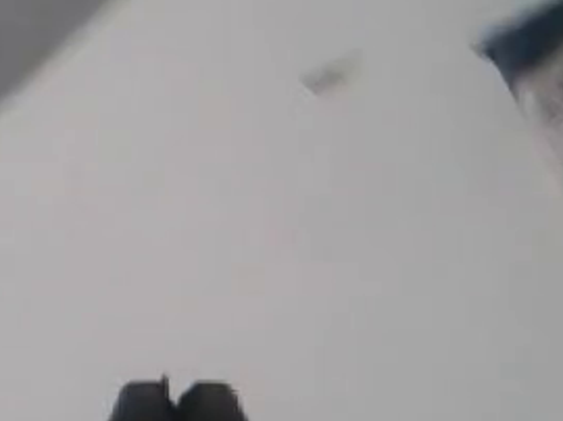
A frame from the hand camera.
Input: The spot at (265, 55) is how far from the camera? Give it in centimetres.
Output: 48.9cm.
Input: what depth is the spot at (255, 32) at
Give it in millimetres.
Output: 503mm.
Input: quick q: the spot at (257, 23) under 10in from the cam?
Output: No.
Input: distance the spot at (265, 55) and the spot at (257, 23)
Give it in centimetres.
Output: 2.5cm.
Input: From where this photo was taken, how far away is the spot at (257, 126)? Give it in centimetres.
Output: 46.7cm.
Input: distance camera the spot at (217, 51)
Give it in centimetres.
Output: 51.4cm.
